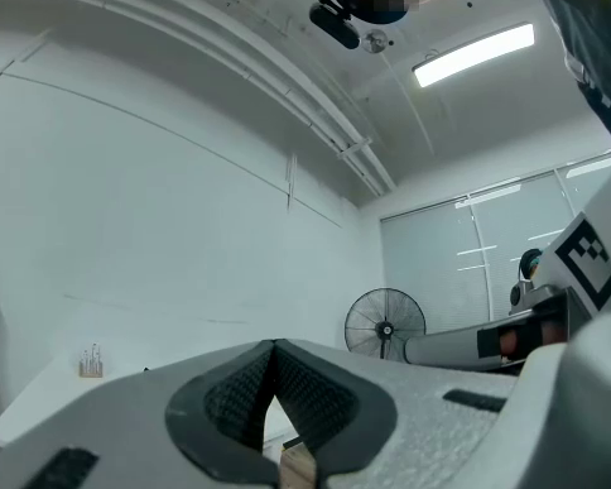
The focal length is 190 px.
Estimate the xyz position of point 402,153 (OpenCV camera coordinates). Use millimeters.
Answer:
(1390, -1258, 2491)

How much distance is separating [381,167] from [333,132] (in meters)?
0.727

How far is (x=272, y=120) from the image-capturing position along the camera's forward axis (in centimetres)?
172.0

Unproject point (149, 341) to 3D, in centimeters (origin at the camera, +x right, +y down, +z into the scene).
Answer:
(-72.6, 47.8, 66.0)

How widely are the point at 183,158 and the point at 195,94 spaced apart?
66.3 cm

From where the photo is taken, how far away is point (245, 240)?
121.3 centimetres

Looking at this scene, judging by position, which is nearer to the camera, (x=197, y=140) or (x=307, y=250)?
(x=197, y=140)

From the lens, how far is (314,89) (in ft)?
4.130

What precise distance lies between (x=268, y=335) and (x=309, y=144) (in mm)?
2075

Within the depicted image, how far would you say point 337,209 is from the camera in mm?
2268

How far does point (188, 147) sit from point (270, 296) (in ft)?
3.797

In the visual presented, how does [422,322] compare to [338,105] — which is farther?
[338,105]

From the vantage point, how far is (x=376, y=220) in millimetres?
2504

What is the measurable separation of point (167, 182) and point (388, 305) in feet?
6.710

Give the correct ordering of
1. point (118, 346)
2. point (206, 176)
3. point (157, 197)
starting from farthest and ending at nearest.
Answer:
point (206, 176) > point (157, 197) > point (118, 346)

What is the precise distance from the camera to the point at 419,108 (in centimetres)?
206.3

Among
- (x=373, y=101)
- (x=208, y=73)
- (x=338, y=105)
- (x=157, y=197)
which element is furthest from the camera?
(x=373, y=101)

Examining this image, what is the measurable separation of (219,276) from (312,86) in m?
1.533

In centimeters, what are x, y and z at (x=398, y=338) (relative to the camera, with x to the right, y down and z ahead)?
(87.5, 84.3, 162.2)

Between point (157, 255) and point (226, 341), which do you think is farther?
point (226, 341)

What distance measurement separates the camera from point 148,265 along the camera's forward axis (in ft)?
2.406

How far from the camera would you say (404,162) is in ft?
7.997

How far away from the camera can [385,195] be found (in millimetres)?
2516
